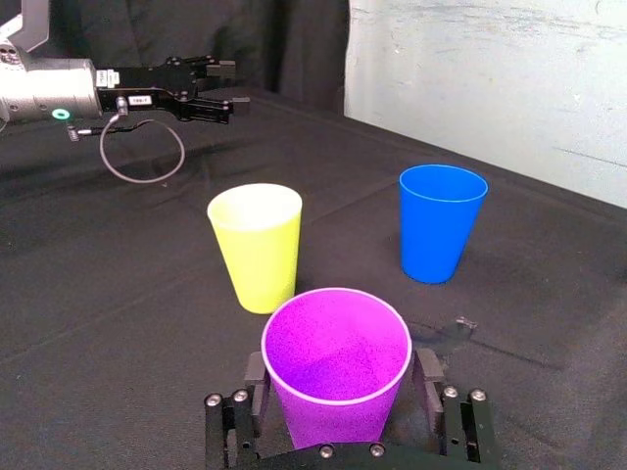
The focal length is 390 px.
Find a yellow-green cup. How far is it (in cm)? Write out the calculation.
Location: (257, 245)
Edge pixels: (223, 260), (300, 233)
Size in the image = √((300 − 223)² + (260 − 233)²) = 82 px
True size ≈ 5.5 cm
Depth = focal length × true size ÷ size in the image = 390 × 5.5 ÷ 82 = 26.2 cm
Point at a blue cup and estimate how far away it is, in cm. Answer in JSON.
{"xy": [440, 220], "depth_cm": 27.3}
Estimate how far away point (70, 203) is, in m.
0.442
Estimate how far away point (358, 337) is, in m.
0.200
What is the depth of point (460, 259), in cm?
34.2
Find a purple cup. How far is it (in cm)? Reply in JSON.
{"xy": [338, 362], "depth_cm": 21.0}
